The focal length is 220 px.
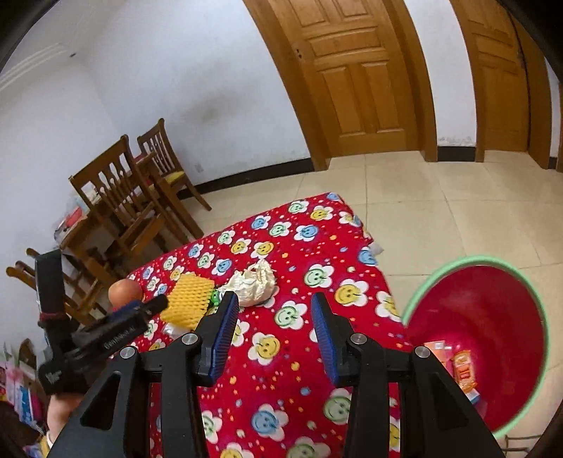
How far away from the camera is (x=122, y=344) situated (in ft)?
0.417

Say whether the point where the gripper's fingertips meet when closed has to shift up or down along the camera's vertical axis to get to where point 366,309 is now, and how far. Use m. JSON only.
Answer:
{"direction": "down", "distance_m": 0.034}

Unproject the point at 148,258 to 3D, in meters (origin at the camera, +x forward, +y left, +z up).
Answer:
(1.506, 1.014, -0.136)

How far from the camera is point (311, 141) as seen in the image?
1489mm

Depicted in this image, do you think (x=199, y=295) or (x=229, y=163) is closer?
(x=199, y=295)

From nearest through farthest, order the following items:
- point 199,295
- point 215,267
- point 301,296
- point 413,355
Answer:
1. point 413,355
2. point 301,296
3. point 199,295
4. point 215,267

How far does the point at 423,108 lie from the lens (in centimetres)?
98.6

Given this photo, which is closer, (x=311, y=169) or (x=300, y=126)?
(x=300, y=126)

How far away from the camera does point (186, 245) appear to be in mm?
446

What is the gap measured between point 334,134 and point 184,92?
1.305 m

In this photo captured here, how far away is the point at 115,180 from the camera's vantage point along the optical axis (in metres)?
0.858

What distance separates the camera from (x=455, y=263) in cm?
21.4

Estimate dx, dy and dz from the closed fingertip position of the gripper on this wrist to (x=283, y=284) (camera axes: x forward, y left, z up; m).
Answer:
(0.148, -0.008, -0.019)

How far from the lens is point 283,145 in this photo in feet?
5.188

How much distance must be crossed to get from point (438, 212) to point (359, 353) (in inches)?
46.97

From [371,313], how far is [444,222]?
3.306 feet

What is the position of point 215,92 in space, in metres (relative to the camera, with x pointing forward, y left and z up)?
(1.355, 0.479, 1.151)

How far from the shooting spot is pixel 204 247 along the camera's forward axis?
1.346ft

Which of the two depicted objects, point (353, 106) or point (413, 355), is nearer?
point (413, 355)

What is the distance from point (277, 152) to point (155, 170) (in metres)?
0.941

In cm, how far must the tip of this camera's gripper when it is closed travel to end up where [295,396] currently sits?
11.9

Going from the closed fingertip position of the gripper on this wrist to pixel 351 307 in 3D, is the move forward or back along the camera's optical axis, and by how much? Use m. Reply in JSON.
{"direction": "forward", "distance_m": 0.086}

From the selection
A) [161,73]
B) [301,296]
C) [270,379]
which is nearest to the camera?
[270,379]

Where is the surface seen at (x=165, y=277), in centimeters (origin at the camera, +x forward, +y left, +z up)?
(39.6, 22.4, -7.4)

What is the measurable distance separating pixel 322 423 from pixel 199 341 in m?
0.157

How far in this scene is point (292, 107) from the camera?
1319 mm

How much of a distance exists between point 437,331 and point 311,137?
59.20 inches
